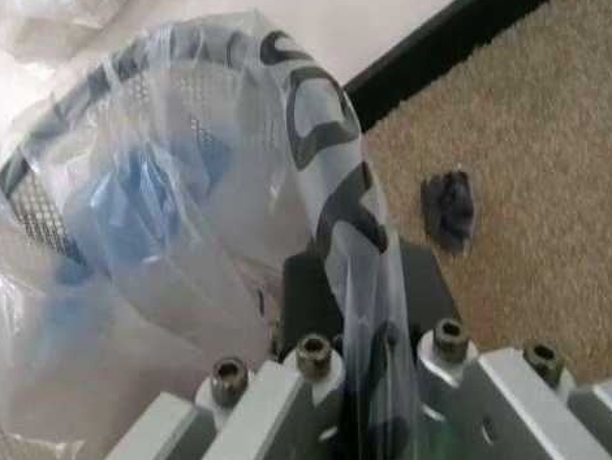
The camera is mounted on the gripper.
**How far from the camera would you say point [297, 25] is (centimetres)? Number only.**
37.5

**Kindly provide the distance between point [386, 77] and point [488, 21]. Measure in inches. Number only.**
3.9

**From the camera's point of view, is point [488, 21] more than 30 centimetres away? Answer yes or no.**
Yes.

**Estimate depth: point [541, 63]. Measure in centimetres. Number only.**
37.2

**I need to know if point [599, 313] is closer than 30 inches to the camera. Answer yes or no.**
Yes.

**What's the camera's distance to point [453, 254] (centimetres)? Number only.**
36.1

